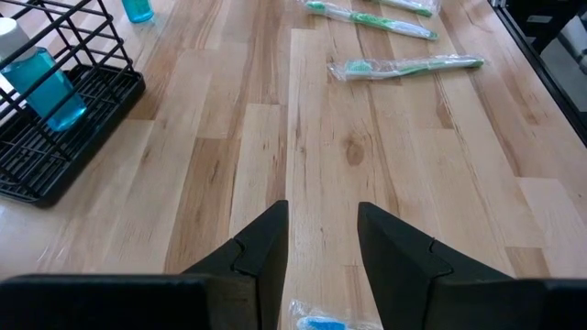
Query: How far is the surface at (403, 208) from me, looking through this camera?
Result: 25.7 centimeters
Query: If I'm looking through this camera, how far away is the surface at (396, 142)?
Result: 29.8 centimeters
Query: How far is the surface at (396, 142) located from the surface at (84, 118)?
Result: 29.8 centimeters
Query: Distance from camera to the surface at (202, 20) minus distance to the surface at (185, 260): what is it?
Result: 17.6 centimeters
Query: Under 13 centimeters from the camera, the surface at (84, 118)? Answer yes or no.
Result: no
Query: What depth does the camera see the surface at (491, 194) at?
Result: 27.1 centimeters
